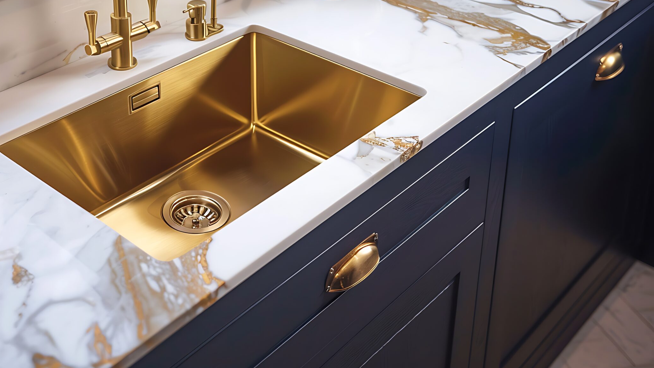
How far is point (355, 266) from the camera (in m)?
0.94
